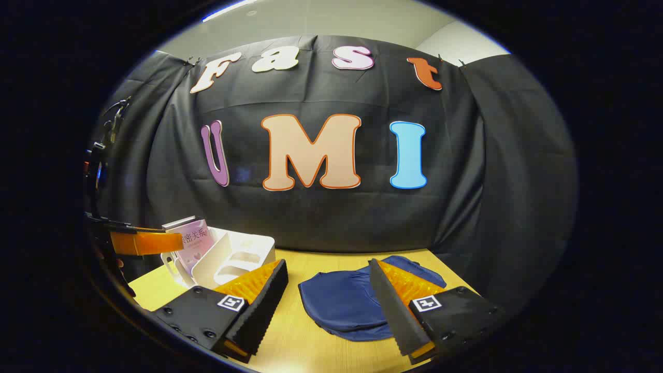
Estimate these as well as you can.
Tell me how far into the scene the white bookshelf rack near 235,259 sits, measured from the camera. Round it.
about 0.34 meters
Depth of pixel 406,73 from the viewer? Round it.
about 0.55 meters
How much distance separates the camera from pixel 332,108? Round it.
about 0.56 meters
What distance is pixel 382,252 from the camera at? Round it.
about 0.68 meters
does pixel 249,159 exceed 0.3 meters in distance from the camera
yes
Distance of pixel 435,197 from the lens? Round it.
about 0.64 meters
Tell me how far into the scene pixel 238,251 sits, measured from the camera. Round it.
about 0.36 meters
